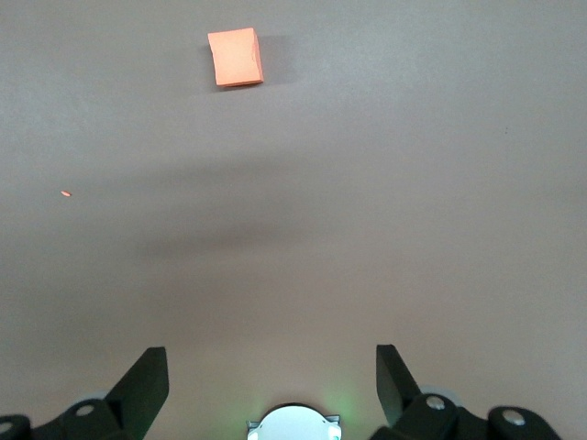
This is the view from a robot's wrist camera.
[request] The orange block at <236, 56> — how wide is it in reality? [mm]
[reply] 62
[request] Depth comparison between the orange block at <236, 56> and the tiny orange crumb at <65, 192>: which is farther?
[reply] tiny orange crumb
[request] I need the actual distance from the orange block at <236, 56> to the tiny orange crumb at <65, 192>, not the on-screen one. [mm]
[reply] 356
